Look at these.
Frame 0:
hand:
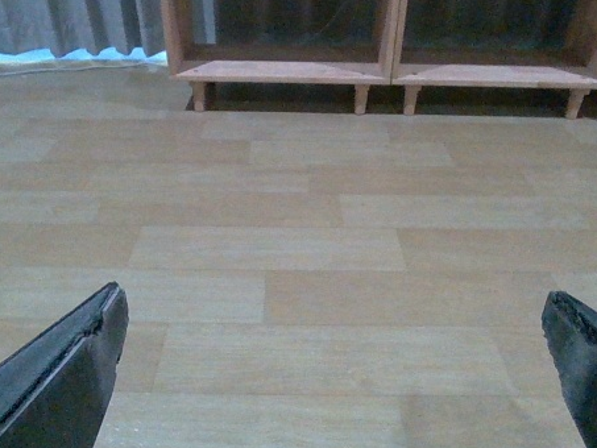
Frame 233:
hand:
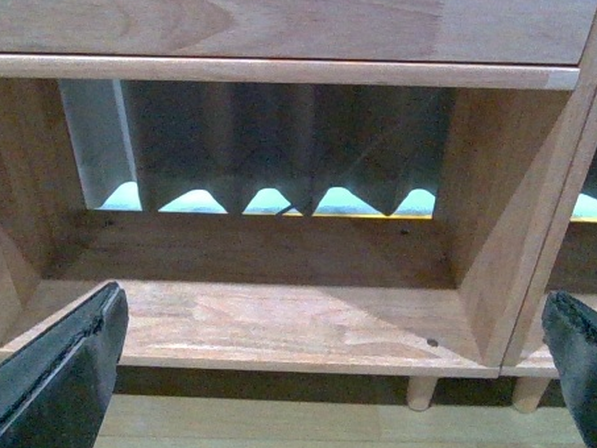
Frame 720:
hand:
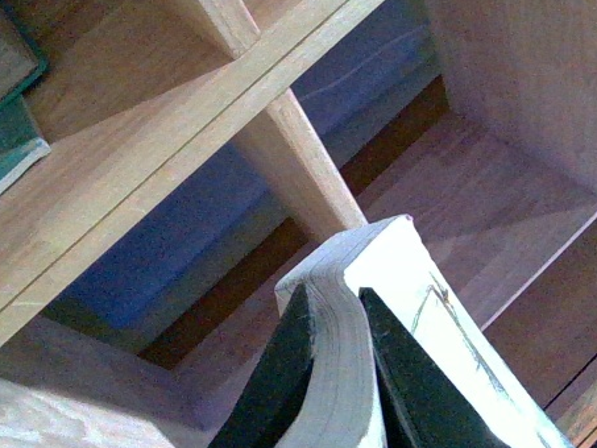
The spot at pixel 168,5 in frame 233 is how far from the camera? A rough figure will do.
37 cm
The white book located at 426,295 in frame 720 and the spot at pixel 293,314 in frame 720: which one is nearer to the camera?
The spot at pixel 293,314 in frame 720
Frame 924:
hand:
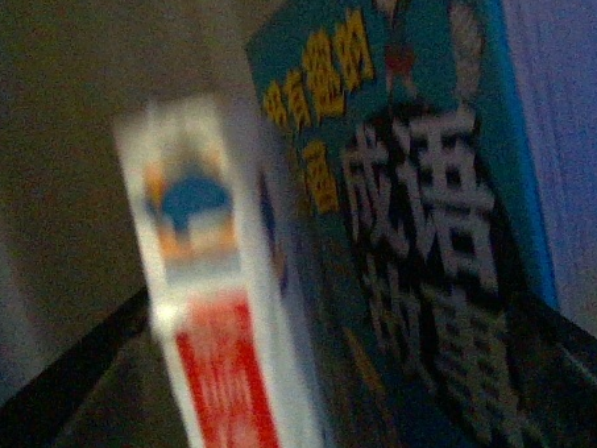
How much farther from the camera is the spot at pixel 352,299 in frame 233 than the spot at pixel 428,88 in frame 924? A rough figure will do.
58 cm
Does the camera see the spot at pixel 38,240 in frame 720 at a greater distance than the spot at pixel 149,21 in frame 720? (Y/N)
N
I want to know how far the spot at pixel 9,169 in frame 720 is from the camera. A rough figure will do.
25 cm
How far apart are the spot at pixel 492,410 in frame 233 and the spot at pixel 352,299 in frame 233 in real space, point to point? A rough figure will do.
29 cm
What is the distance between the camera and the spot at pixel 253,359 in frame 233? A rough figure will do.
62 cm
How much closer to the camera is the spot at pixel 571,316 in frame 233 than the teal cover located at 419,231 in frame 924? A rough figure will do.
4 cm
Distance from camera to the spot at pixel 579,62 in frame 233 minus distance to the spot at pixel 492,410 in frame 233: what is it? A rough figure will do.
-39 cm
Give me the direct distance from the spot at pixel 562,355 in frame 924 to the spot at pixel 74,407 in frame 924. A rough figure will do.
7 cm
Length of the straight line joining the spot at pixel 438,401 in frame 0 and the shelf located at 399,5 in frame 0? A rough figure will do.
101 cm
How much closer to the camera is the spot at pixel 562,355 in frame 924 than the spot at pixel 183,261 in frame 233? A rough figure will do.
66 cm
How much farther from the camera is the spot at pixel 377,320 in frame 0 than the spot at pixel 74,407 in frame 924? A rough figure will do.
75 cm
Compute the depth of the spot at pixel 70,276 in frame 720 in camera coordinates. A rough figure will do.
25 cm
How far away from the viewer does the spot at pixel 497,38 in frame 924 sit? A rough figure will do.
9 cm
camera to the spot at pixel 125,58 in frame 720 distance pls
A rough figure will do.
27 cm
